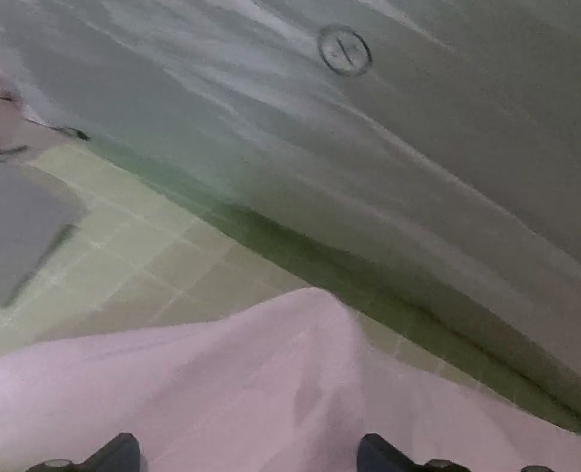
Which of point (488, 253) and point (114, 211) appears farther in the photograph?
point (114, 211)

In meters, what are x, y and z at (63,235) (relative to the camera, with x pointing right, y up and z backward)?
(-0.162, 0.006, -0.292)

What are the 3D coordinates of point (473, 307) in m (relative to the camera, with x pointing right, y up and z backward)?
(0.123, -0.043, -0.278)

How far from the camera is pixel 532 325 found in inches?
10.07

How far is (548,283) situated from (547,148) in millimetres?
85

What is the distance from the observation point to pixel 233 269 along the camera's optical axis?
318mm

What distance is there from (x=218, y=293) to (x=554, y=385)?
0.249 m

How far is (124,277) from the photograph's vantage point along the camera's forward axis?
0.926 feet

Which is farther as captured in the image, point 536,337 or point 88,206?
point 88,206

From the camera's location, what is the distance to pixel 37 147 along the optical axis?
34.0cm

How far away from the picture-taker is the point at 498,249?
0.812ft

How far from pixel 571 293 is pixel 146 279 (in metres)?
0.272

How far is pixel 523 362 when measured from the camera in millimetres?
276

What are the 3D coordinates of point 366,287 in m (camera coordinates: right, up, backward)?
(0.059, -0.039, -0.342)

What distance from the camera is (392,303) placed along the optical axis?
0.337 meters

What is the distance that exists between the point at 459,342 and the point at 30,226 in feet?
1.089

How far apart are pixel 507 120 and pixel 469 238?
8.0cm

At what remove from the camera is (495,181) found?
8.82 inches

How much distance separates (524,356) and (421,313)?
92mm

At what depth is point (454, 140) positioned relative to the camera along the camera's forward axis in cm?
22.1

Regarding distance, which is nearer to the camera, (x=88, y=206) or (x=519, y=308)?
(x=519, y=308)
